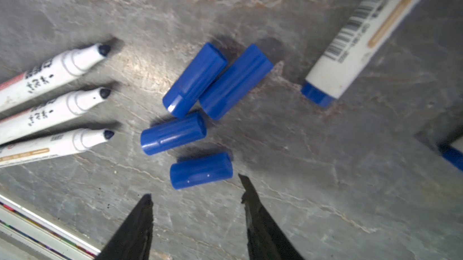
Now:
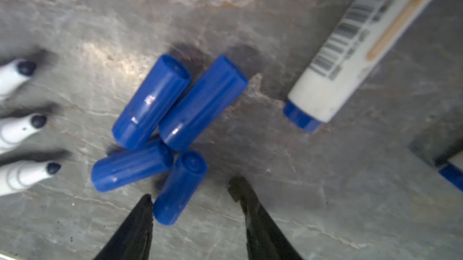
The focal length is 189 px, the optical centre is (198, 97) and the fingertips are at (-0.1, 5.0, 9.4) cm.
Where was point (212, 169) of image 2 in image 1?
[237, 144]
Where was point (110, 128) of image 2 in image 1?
[158, 102]
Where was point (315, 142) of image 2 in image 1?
[328, 123]
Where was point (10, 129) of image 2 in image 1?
[84, 97]
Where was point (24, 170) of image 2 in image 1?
[85, 134]
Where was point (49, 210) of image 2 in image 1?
[94, 176]
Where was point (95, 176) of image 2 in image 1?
[144, 141]
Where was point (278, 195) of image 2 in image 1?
[293, 172]
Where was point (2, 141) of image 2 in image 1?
[76, 107]
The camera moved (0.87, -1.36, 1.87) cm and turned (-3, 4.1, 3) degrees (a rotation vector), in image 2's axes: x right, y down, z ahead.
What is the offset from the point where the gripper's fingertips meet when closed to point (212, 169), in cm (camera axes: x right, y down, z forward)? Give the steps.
Same point in image 1: (237, 144)
Lens distortion: small
Corrected for the turn = (237, 144) rotated by (3, -4.1, -3) degrees = (225, 131)
Shift in y = 131 - 169 = -38 px
Pixels from centre = 131 - 97 = 34 px
Depth = (focal length * move down - pixels from centre * move ahead) / shift = (189 * (-1.36) - 34 * 1.87) / (-38) = (-257.04 - 63.58) / (-38) = -320.62 / (-38) = 8.4 cm
Right of the camera: about 0.6 cm
Down from the camera: about 3.0 cm
Offset = (right, down, depth) - fingertips = (0.6, 3.0, 8.4) - (-0.1, 5.0, 9.4) = (0.7, -2.0, -1.0) cm
Would closing now pinch that exact spot? no
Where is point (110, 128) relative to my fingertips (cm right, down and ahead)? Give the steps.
Same point in image 1: (158, 102)
Lens distortion: small
Corrected for the turn = (158, 102) rotated by (3, -4.1, -3) degrees = (144, 95)
Shift in x = 144 - 110 = 34 px
Pixels from centre = 144 - 198 = -54 px
Depth = (focal length * move right - pixels from centre * move ahead) / shift = (189 * 0.87 - (-54) * 1.87) / 34 = (164.43 - (-100.98)) / 34 = 265.41 / 34 = 7.8 cm
Right of the camera = (x - centre x) * depth / focal length = (110 - 198) * 7.8 / 189 = -3.6 cm
Down from the camera = (y - centre y) * depth / focal length = (128 - 97) * 7.8 / 189 = 1.3 cm
Offset = (right, down, depth) - fingertips = (-3.6, 1.3, 7.8) - (-0.1, 5.0, 9.4) = (-3.5, -3.7, -1.6) cm
Would closing now pinch that exact spot? no
